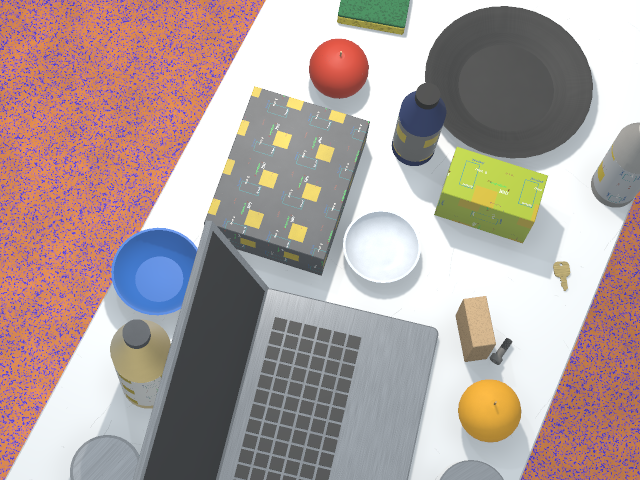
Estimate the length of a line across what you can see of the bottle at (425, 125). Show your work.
Physical span: about 5.5 cm
Opposite edges: (398, 119), (441, 129)
Span in pixels = sqrt((441 - 398)^2 + (129 - 119)^2) = 44 px
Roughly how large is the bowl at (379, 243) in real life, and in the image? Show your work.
Physical span: about 9.7 cm
Opposite edges: (355, 219), (408, 272)
Span in pixels = sqrt((408 - 355)^2 + (272 - 219)^2) = 75 px
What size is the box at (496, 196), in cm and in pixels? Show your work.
Physical span: about 12.0 cm
Opposite edges: (445, 180), (537, 210)
Span in pixels = sqrt((537 - 445)^2 + (210 - 180)^2) = 97 px
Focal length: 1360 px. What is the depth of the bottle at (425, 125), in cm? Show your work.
Distance from the camera = focal length * physical span / span in pixels = 1360 * 5.5 / 44 = 170.0 cm
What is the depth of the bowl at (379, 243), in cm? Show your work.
Distance from the camera = focal length * physical span / span in pixels = 1360 * 9.7 / 75 = 175.9 cm
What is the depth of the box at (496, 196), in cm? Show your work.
Distance from the camera = focal length * physical span / span in pixels = 1360 * 12.0 / 97 = 168.2 cm
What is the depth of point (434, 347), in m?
1.700
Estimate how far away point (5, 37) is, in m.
2.593
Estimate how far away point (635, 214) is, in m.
2.534
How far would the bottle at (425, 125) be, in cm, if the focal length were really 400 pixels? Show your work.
Distance from the camera = focal length * physical span / span in pixels = 400 * 5.5 / 44 = 50.0 cm
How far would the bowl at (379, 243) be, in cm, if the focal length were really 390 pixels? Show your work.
Distance from the camera = focal length * physical span / span in pixels = 390 * 9.7 / 75 = 50.4 cm
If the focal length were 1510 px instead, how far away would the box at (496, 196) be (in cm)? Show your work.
Distance from the camera = focal length * physical span / span in pixels = 1510 * 12.0 / 97 = 186.8 cm
